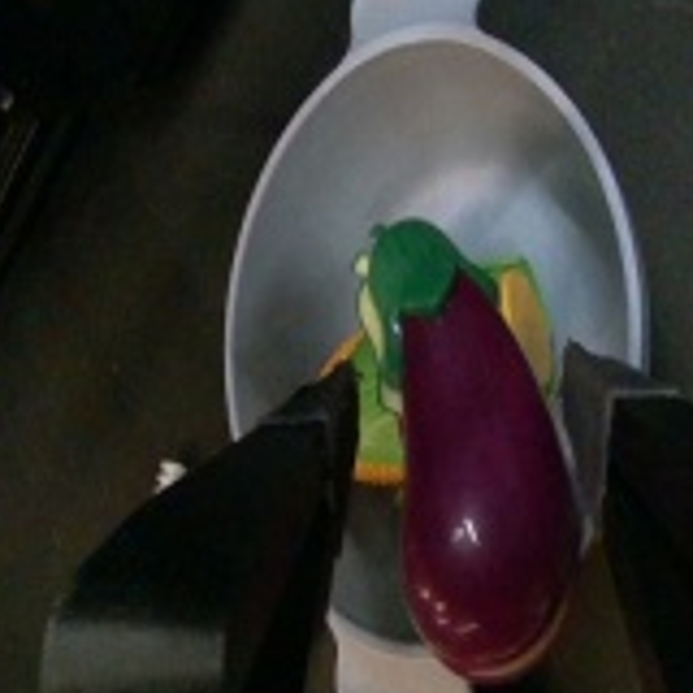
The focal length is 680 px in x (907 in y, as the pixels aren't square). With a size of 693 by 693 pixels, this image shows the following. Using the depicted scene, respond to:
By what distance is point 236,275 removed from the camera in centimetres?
21.1

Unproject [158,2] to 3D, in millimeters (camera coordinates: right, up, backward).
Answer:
(-78, 108, -290)

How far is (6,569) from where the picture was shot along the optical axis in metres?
0.354

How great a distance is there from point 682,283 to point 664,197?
0.020m

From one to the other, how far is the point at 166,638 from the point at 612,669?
155mm

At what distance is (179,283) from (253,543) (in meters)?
0.228

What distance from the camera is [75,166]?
0.351 metres

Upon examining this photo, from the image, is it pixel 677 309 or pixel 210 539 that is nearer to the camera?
pixel 210 539

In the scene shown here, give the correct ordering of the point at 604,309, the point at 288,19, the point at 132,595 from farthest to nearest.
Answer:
1. the point at 288,19
2. the point at 604,309
3. the point at 132,595

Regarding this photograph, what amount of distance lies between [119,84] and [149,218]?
0.045 m

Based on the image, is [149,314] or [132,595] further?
[149,314]

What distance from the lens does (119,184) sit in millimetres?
331

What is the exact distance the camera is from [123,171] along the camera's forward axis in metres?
0.330

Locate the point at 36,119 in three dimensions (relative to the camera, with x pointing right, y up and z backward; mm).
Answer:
(-152, 85, -351)

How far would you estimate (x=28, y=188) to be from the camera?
0.364 m

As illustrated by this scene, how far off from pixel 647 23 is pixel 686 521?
0.149m

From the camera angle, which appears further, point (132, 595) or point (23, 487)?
point (23, 487)

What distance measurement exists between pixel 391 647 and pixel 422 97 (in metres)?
0.114

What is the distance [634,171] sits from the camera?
195 mm

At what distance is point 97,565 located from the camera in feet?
0.269

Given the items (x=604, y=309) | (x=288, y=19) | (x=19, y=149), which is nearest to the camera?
(x=604, y=309)

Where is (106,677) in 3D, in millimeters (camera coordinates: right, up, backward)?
(-25, -26, -75)

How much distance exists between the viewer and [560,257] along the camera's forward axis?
19.6 cm
